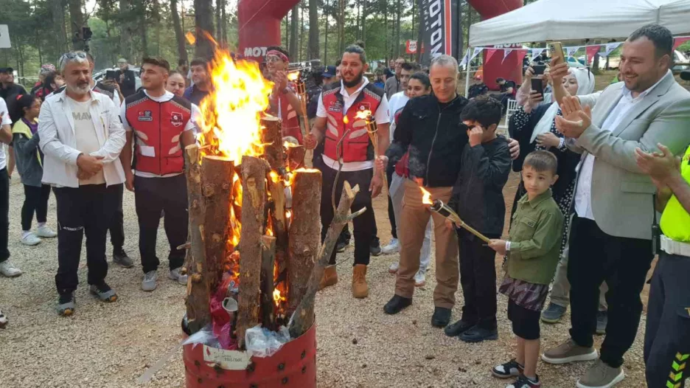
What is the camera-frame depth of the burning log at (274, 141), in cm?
285.2
